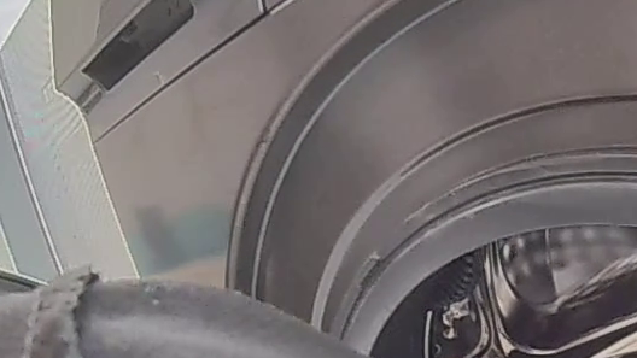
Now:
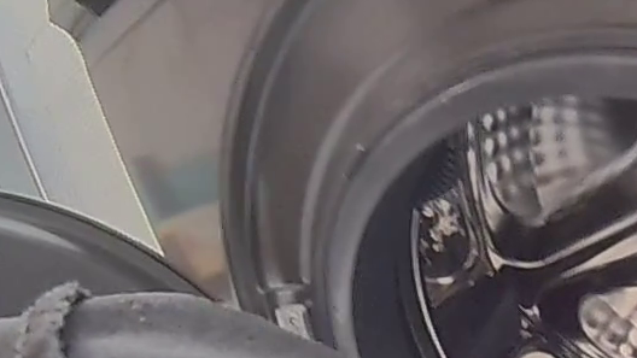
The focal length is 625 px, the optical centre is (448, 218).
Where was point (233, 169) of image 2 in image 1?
[240, 261]
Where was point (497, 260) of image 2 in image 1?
[508, 346]
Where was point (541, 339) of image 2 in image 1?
out of view
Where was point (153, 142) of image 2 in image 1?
[158, 225]
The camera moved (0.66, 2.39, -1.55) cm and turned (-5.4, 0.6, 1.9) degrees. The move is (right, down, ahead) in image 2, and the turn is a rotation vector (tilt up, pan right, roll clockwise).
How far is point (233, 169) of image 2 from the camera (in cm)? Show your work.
Match in image 1: (240, 261)
Lens distortion: too large to triangulate
Depth ≈ 33.4 cm
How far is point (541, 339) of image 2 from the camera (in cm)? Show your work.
Match in image 1: out of view, so can't triangulate
Depth ≈ 62.1 cm
